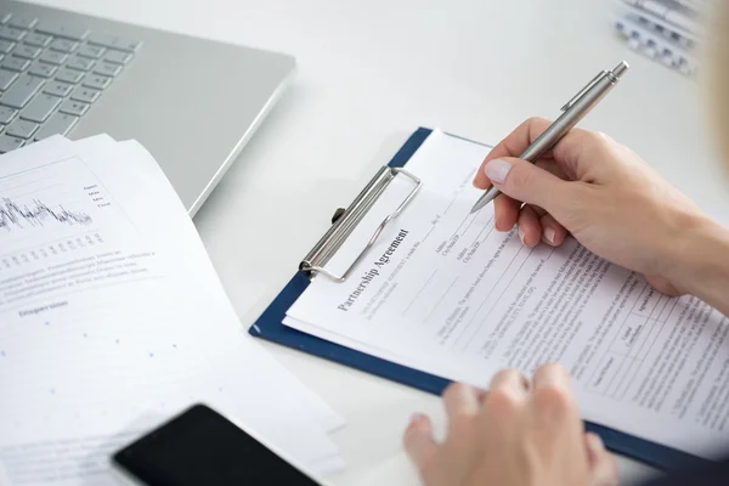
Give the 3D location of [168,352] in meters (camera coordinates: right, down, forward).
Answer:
(-0.16, 0.09, 0.70)

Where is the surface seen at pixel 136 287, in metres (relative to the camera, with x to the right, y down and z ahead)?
(-0.19, 0.04, 0.75)

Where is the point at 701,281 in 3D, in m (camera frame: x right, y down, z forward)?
(0.28, 0.03, 0.71)

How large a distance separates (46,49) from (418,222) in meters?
0.50

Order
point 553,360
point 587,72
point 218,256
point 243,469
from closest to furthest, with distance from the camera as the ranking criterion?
point 243,469, point 553,360, point 218,256, point 587,72

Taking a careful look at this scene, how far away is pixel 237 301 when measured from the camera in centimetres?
78

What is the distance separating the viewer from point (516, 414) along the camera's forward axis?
58cm

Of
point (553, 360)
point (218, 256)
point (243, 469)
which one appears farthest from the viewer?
point (218, 256)

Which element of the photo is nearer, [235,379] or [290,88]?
[235,379]

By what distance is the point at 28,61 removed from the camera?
0.99 metres

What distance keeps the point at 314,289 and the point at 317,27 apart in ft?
1.59

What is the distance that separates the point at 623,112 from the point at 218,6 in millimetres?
546

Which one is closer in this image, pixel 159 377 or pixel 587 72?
pixel 159 377

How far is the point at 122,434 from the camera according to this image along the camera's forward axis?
638 millimetres

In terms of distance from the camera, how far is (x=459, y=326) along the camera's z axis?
2.37 ft

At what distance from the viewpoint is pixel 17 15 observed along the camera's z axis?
107cm

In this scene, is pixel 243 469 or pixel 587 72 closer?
pixel 243 469

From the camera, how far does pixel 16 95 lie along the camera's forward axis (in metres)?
0.95

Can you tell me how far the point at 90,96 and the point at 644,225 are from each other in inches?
23.7

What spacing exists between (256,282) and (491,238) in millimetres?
220

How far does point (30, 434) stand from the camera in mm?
644

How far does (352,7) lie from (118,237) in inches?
20.5

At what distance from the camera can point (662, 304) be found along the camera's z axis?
734 mm
